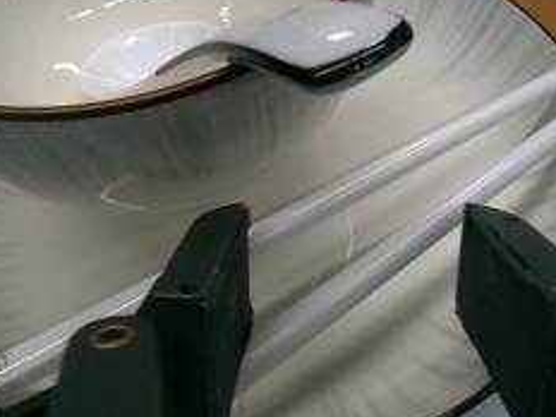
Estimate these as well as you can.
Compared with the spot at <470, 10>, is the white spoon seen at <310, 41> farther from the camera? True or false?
False.
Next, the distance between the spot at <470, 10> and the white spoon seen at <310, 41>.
Approximately 12.3 centimeters.
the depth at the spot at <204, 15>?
Approximately 16.4 centimeters.
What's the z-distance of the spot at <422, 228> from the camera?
Approximately 13.6 centimeters.
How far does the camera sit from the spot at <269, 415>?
Approximately 11.4 centimeters.
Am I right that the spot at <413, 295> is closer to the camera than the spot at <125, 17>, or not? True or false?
True.
